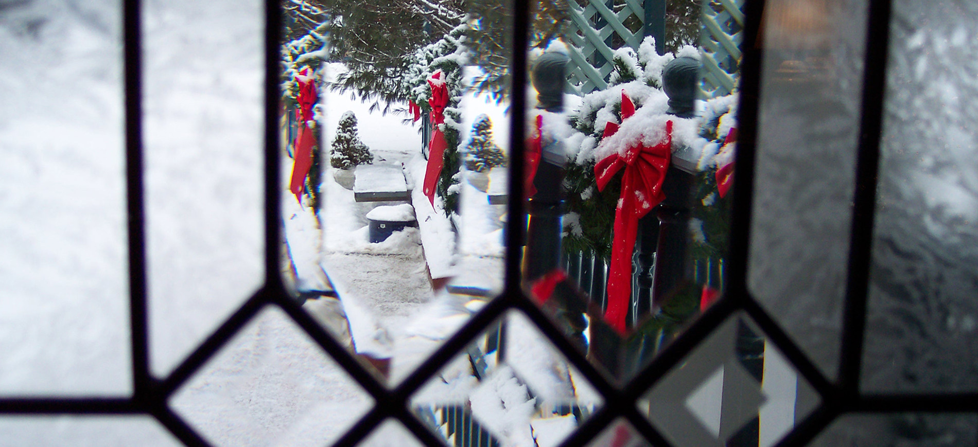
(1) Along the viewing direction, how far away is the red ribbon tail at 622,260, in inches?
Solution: ~97.4 inches
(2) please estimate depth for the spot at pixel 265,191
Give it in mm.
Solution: ~945 millimetres
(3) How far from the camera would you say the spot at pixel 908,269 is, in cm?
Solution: ~98.3 centimetres
